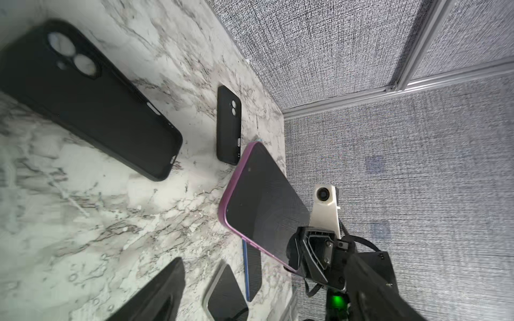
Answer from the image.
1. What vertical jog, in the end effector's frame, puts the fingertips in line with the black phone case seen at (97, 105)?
2.3 in up.
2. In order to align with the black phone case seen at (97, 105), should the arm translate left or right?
Left.
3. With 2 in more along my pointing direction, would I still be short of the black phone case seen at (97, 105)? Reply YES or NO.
YES.
